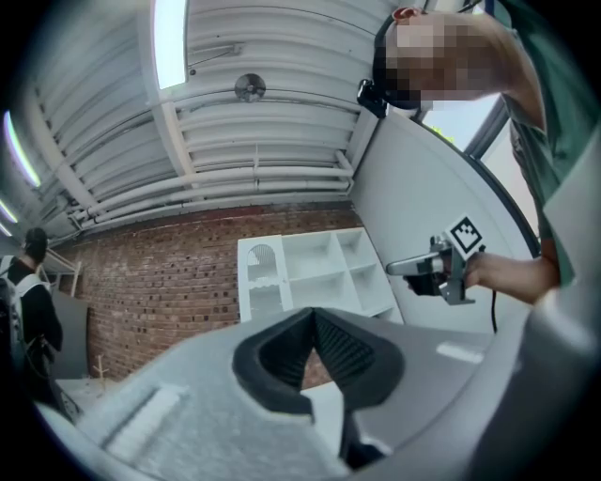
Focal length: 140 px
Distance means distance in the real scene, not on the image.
> Quick check: how far is the spot at column 213, row 132 from the spot at column 184, row 331? A rough figure will do.
about 68 inches
> Please report the distance between the lens and the spot at column 272, row 186. A rough figure will do.
about 51 inches
> What's the camera depth reading for the spot at column 184, row 331? A rough figure will do.
about 31 inches
> Quick one: depth of the spot at column 314, row 265? A rough figure will do.
about 46 inches
> If I'm looking through this camera, how far away is the spot at column 359, row 228? A rough figure will do.
about 45 inches
> I need the actual distance from the spot at column 272, row 186 to the spot at column 359, row 228, not the on-screen one. A rough figure will do.
about 35 inches
